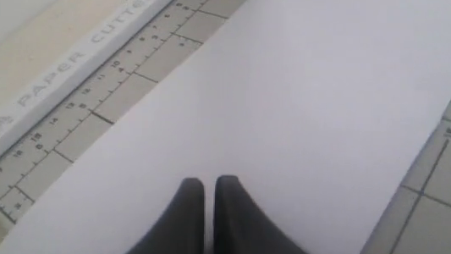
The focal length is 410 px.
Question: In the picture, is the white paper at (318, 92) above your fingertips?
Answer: yes

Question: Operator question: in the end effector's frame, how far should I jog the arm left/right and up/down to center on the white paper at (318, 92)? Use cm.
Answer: right 4.1 cm, up 2.2 cm

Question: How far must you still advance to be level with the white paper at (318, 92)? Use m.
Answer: 0.055 m

